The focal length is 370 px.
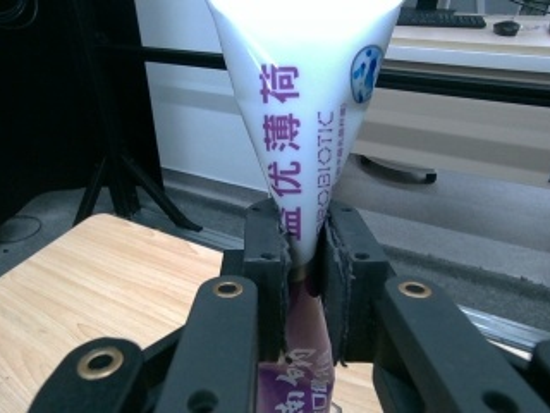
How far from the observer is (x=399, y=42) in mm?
1156

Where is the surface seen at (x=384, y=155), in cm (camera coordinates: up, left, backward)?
(18.4, -39.6, -136.7)

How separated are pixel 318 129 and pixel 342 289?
1.31 inches

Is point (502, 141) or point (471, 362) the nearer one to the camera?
point (471, 362)

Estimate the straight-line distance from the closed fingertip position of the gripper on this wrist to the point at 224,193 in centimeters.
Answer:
163.6

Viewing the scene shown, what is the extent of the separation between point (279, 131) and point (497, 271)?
59.51 inches

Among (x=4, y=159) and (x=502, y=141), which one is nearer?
(x=502, y=141)

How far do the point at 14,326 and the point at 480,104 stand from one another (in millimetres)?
1269

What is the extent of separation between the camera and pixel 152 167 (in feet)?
4.782

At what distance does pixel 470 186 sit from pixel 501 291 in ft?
2.250

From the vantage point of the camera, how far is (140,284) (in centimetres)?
48.1

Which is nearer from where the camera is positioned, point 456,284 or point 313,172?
point 313,172

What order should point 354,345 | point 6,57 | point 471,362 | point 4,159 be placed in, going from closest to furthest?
point 471,362 → point 354,345 → point 6,57 → point 4,159

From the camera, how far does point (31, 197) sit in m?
1.434

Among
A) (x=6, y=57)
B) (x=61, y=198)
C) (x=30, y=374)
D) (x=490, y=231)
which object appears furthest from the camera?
(x=61, y=198)

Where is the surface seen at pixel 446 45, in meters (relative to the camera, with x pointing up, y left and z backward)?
(0.473, -0.503, -1.105)

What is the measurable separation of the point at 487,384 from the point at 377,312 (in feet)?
0.087

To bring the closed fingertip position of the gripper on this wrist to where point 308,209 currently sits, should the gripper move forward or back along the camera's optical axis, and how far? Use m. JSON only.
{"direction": "back", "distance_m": 0.027}

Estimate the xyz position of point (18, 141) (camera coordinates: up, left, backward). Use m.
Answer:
(0.229, 0.911, -1.292)

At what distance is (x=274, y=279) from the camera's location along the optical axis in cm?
7.6

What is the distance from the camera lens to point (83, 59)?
1.205 metres

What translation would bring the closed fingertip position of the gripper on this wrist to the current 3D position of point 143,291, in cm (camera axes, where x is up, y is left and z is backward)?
(-10.2, 17.4, -35.9)

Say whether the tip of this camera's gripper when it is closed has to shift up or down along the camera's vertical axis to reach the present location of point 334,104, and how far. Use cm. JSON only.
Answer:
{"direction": "up", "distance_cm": 2.7}

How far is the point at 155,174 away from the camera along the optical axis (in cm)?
147.4

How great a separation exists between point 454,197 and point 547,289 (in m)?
0.573

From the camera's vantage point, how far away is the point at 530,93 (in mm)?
804

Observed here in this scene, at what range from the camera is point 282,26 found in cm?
6.8
